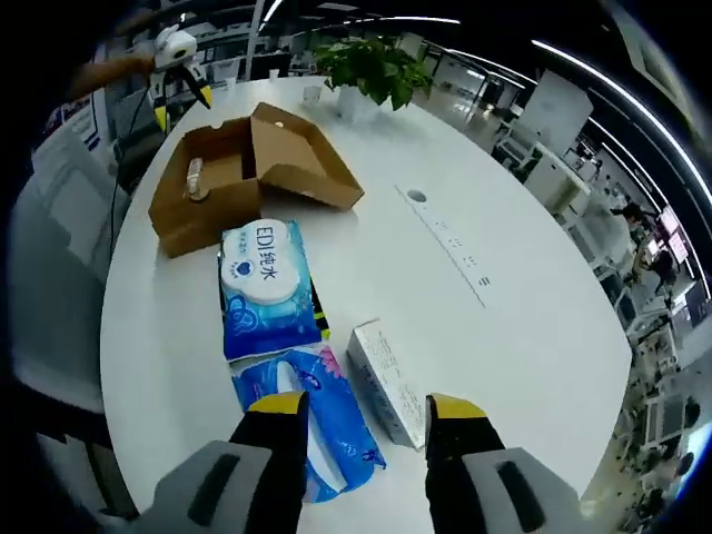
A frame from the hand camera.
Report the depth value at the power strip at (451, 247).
37.9 cm
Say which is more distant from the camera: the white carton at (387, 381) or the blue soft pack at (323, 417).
the white carton
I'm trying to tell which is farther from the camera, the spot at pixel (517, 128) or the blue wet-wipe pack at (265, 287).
the spot at pixel (517, 128)
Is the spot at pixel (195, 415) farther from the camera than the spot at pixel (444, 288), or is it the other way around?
the spot at pixel (444, 288)
